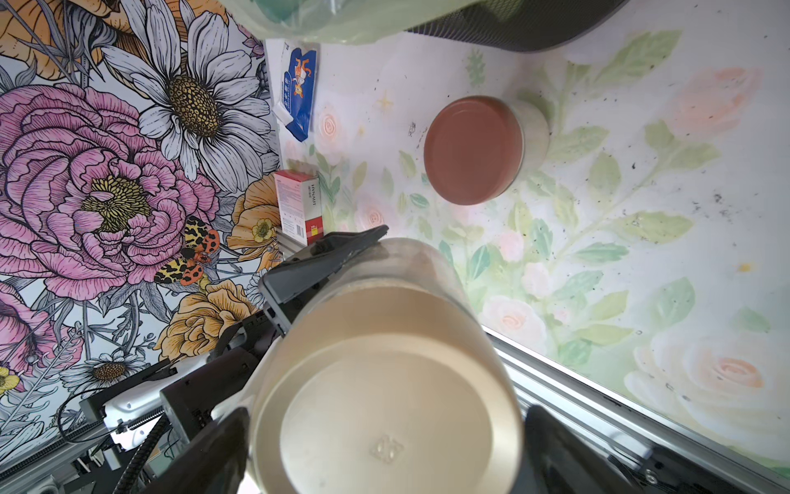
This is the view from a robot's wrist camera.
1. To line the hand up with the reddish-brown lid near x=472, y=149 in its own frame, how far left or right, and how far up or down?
right 6.7cm; up 6.1cm
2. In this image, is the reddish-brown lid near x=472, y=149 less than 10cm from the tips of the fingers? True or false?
false
